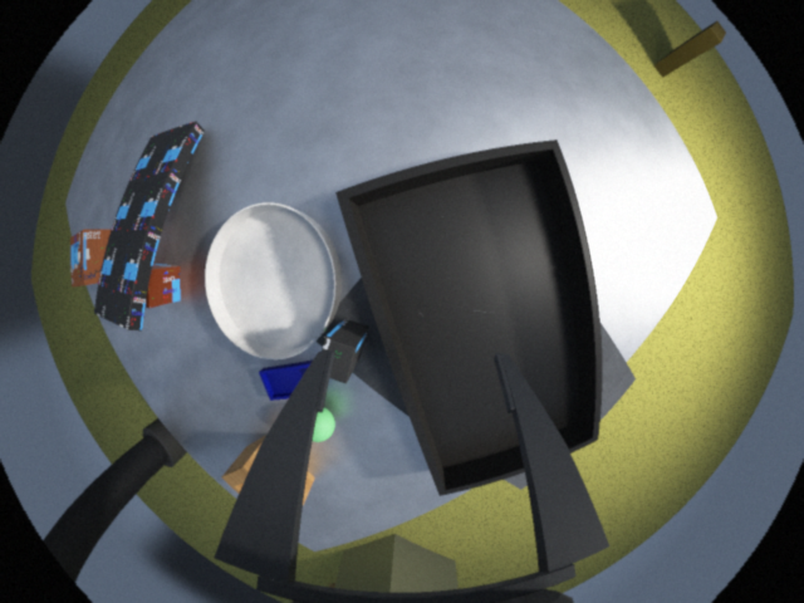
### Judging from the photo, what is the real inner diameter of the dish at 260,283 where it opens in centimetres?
14.5 centimeters

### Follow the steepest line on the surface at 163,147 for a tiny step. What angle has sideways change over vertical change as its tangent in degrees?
73 degrees

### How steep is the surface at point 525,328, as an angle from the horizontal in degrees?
0 degrees

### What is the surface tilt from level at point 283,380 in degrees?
0 degrees

